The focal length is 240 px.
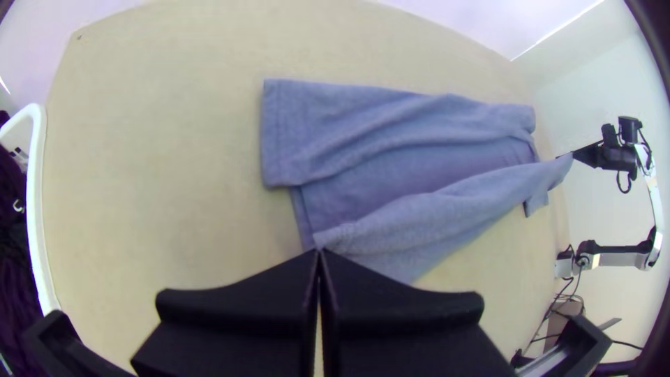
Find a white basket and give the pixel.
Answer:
[35, 210]

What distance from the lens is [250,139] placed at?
0.650 ft

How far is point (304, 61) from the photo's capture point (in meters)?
0.236

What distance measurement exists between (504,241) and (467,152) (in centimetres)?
15.9

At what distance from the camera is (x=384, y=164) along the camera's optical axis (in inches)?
9.35

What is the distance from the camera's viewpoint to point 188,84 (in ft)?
0.617

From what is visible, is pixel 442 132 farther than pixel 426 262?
Yes

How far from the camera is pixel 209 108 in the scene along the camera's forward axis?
0.191 m

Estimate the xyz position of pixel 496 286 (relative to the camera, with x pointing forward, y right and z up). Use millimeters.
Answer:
(269, 269, -141)

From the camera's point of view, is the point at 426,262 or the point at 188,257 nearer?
the point at 188,257

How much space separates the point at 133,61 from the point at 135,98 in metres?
0.055

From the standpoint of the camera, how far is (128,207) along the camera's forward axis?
151mm

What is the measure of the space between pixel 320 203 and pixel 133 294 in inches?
7.06

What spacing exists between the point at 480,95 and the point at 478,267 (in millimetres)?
324

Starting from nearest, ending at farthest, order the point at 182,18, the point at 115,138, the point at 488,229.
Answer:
the point at 115,138 → the point at 182,18 → the point at 488,229

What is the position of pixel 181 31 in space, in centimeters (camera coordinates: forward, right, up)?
(19.5, -15.6, 18.5)

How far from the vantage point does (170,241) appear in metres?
0.159

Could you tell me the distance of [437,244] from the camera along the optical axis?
22.3 centimetres
